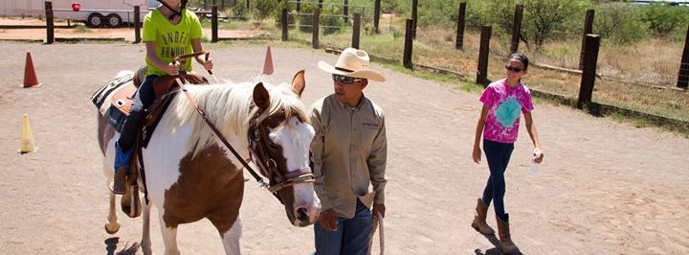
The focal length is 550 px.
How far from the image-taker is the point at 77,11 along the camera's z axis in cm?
2588

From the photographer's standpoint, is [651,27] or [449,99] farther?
[651,27]

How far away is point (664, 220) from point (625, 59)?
42.6 ft

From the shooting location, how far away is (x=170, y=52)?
3820mm

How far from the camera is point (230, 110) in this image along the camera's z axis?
2906 millimetres

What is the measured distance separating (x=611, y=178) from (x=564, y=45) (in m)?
14.9

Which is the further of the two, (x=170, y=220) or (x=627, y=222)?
(x=627, y=222)

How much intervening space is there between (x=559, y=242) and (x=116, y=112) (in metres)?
3.94

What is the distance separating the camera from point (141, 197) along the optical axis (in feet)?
14.5

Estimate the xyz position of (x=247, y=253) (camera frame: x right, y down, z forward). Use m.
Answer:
(-0.80, 1.04, 4.50)

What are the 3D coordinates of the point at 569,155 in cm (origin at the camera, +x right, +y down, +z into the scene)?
(327, 41, 792)

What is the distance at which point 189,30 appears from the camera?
3.92 metres

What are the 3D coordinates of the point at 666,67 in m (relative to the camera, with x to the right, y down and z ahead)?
(8.50, -1.58, 14.43)

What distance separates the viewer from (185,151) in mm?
3162

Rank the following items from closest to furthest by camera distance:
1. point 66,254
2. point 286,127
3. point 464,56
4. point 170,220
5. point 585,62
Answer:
point 286,127
point 170,220
point 66,254
point 585,62
point 464,56

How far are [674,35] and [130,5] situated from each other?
26826 mm

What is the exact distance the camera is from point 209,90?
10.4 ft

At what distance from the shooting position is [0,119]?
8578mm

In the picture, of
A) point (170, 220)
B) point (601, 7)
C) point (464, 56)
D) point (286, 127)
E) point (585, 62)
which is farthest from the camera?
point (601, 7)

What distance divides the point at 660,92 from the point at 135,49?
1540cm

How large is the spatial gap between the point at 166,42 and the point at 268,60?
10344 millimetres

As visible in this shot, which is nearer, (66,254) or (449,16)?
(66,254)

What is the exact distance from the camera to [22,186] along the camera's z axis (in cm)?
580
